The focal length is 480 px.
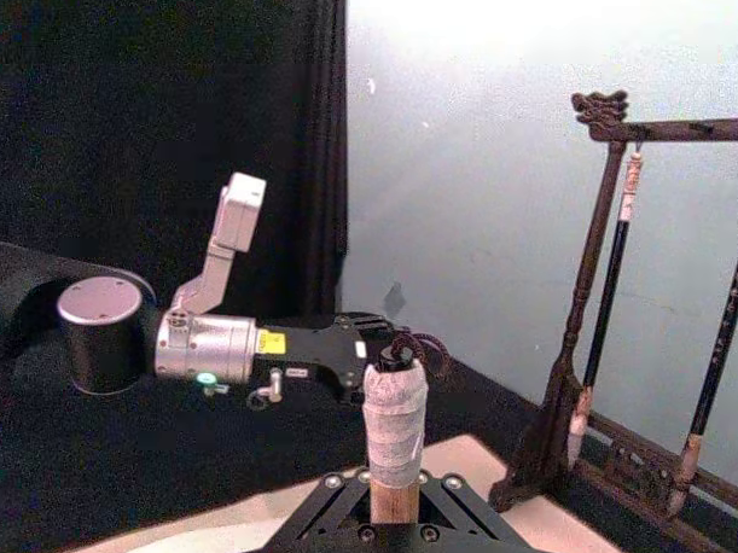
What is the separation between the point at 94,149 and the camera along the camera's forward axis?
0.839 m

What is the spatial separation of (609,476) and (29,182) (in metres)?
0.938

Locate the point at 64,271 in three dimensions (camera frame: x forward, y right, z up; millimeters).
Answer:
(397, -256, 5)

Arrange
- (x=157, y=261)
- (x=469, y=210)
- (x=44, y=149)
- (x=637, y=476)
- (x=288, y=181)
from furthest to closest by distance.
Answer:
(x=288, y=181) → (x=157, y=261) → (x=44, y=149) → (x=469, y=210) → (x=637, y=476)

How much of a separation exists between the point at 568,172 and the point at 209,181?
26.52 inches

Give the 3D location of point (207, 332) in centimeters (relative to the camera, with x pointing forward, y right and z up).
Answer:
(39.1, -13.3, -4.6)

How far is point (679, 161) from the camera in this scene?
0.479 meters

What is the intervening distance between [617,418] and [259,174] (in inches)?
30.77

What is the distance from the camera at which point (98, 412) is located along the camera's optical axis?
54.5 cm

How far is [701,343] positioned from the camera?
47.3 cm

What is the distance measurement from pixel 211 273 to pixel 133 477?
23.8 cm

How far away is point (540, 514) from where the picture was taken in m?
0.427

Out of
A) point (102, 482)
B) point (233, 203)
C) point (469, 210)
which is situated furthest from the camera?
point (469, 210)

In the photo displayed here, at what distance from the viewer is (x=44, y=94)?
787 millimetres

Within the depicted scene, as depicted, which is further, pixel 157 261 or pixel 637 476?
pixel 157 261

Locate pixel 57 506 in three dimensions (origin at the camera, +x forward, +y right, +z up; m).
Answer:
(0.400, -0.266, -0.196)

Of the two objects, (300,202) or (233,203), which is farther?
(300,202)

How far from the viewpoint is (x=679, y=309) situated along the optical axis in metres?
0.489

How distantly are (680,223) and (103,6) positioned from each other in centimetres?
92.6

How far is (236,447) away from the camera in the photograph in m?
0.497

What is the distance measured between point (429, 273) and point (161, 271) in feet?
1.732

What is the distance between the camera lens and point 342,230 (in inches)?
41.64

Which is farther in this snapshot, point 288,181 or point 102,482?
point 288,181
